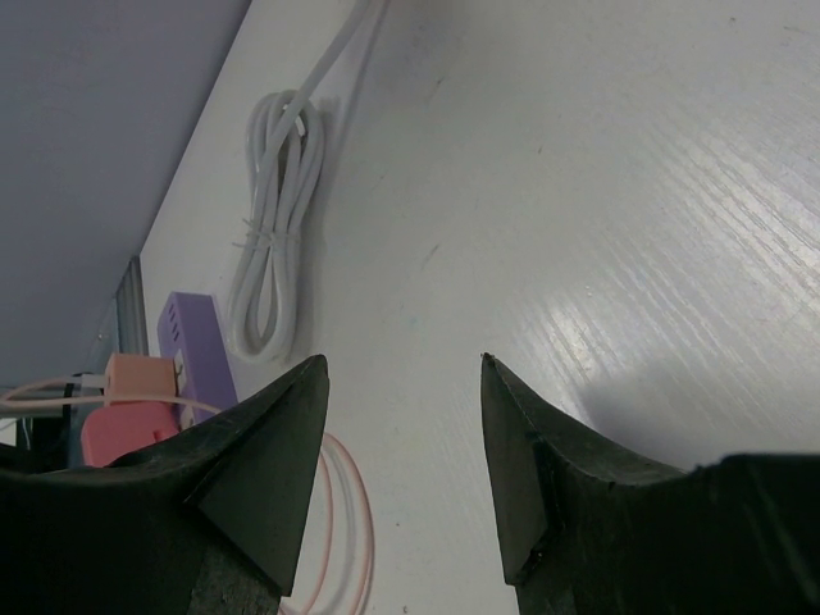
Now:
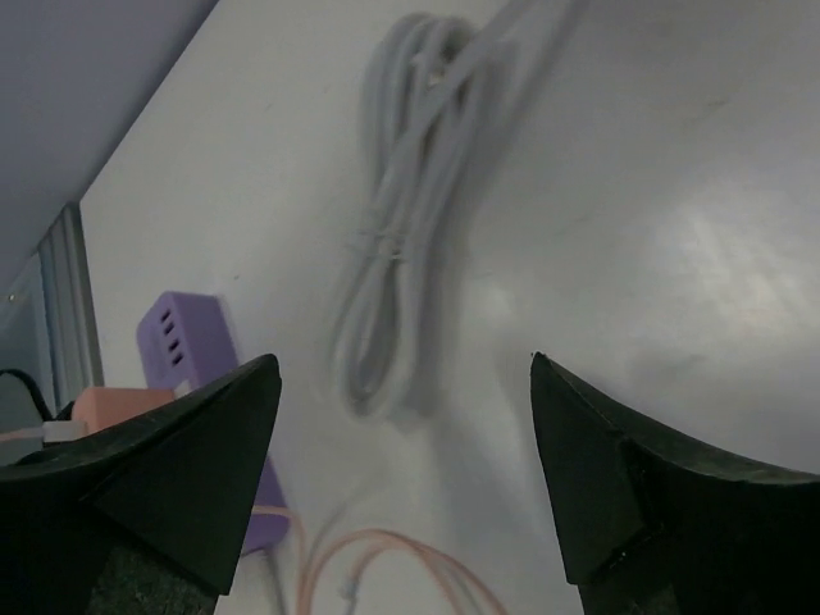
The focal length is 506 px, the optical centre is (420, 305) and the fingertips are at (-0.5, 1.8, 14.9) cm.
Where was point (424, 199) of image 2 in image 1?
[286, 208]
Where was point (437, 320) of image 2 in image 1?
[308, 290]
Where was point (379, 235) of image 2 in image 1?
[258, 235]
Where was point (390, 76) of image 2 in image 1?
[253, 136]
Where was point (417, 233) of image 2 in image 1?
[283, 231]
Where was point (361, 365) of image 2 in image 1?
[255, 323]
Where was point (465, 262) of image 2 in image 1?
[322, 248]
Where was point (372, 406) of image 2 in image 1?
[262, 348]
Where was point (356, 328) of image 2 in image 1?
[246, 298]
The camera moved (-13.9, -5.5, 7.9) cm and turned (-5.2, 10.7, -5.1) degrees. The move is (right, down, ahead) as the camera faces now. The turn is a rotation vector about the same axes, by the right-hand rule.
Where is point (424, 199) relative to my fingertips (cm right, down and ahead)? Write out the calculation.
In image 1: (286, 208)
Lens distortion: small
Corrected for the turn = (286, 208) rotated by (5.2, -10.7, 5.1) degrees = (186, 133)
Parallax in x = 186 - 424 = -238 px
Pixels from centre = 186 - 420 = -234 px
Depth = (focal length * move right - pixels from centre * move ahead) / parallax = (506 * (-13.9) - (-234) * 7.9) / (-238) = (-7033.4 - (-1848.6)) / (-238) = -5184.8 / (-238) = 21.8 cm
Right of the camera = (x - centre x) * depth / focal length = (424 - 420) * 21.8 / 506 = 0.2 cm
Down from the camera = (y - centre y) * depth / focal length = (199 - 305) * 21.8 / 506 = -4.6 cm
From the fingertips = (right, down, depth) - fingertips = (0.2, -4.6, 21.8) - (-0.5, 1.8, 14.9) = (0.7, -6.4, 6.9) cm
Is that point where the fingertips would close? no
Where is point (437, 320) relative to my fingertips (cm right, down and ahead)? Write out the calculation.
In image 1: (308, 290)
Lens distortion: small
Corrected for the turn = (308, 290) rotated by (5.2, -10.7, 5.1) degrees = (206, 226)
Parallax in x = 206 - 437 = -231 px
Pixels from centre = 206 - 420 = -214 px
Depth = (focal length * move right - pixels from centre * move ahead) / parallax = (506 * (-13.9) - (-214) * 7.9) / (-231) = (-7033.4 - (-1690.6)) / (-231) = -5342.8 / (-231) = 23.1 cm
Right of the camera = (x - centre x) * depth / focal length = (437 - 420) * 23.1 / 506 = 0.8 cm
Down from the camera = (y - centre y) * depth / focal length = (320 - 305) * 23.1 / 506 = 0.7 cm
From the fingertips = (right, down, depth) - fingertips = (0.8, 0.7, 23.1) - (-0.5, 1.8, 14.9) = (1.3, -1.1, 8.2) cm
Is that point where the fingertips would close? no
